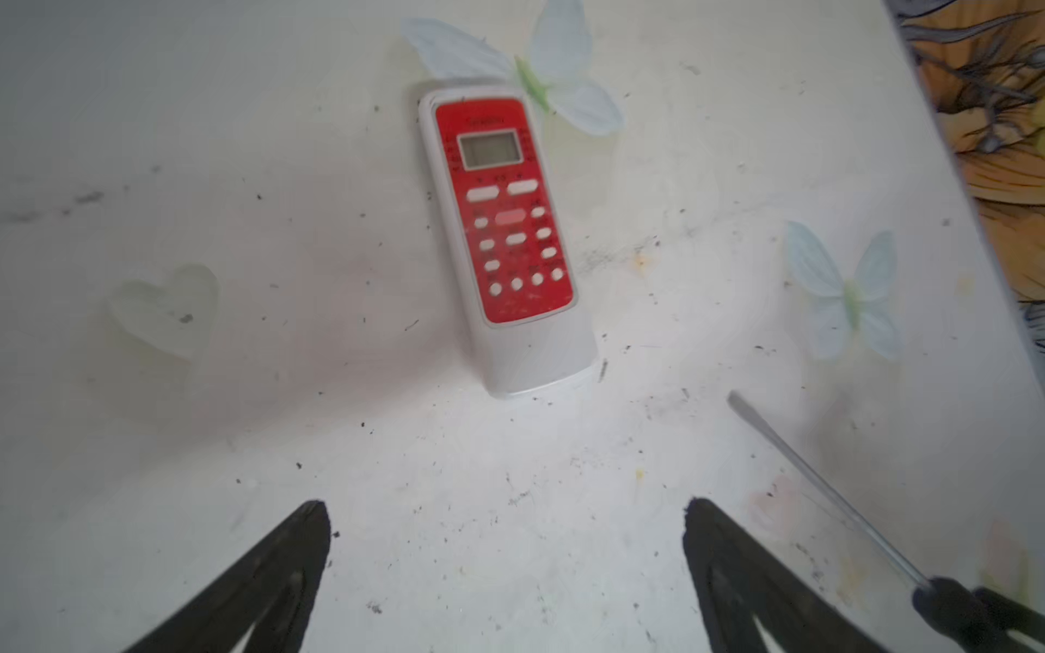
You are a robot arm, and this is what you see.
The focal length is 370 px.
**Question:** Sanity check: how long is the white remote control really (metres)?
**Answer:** It's 0.132 m long.

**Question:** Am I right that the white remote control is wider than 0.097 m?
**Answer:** no

